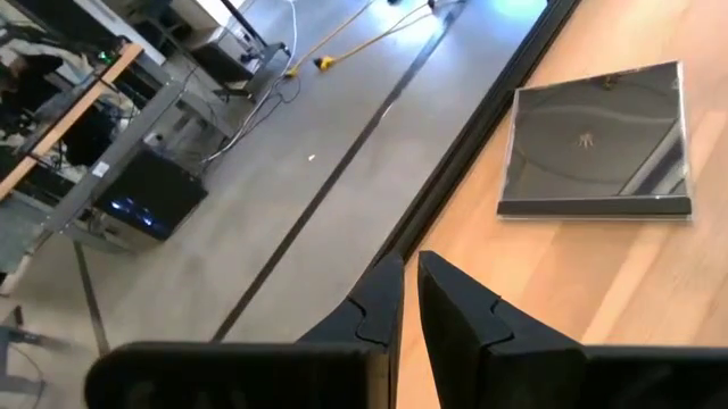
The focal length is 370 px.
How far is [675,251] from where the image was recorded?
23.1cm

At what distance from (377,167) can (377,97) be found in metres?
0.573

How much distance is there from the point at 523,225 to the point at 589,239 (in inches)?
1.87

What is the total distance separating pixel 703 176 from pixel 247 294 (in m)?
1.835

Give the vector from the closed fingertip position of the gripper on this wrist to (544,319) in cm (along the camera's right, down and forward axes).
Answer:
(11.1, 5.7, 14.0)

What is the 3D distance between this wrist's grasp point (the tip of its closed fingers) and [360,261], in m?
1.459

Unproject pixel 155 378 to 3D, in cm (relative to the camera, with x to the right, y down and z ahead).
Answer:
(-2.1, 1.7, 3.6)

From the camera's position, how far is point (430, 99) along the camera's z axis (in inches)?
74.99

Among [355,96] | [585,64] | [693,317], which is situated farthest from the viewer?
[355,96]

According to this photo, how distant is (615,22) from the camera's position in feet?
1.160

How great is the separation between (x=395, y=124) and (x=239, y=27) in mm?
2216

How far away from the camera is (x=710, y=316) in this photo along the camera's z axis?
206 millimetres

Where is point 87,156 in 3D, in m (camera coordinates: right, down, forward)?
(-2.059, -0.387, 2.675)

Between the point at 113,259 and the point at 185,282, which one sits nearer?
the point at 185,282

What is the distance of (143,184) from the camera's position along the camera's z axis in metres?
2.435

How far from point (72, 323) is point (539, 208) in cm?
341.6

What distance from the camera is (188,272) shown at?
2225 mm

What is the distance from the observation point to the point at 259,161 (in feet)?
8.223

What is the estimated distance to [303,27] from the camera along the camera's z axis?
343.2 cm

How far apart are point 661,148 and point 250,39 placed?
11.751 feet

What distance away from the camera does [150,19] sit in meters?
2.807

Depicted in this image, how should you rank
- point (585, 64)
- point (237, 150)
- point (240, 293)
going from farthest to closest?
point (237, 150)
point (240, 293)
point (585, 64)

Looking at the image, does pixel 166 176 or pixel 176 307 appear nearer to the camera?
pixel 176 307

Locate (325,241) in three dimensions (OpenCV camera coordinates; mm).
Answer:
(-194, 154, 1735)

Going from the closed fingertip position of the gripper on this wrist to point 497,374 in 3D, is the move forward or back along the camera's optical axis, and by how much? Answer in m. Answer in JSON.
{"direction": "back", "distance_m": 0.058}

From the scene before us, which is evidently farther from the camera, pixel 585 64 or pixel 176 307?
pixel 176 307

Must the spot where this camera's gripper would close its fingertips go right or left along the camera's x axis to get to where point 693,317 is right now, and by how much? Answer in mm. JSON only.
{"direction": "right", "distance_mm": 177}
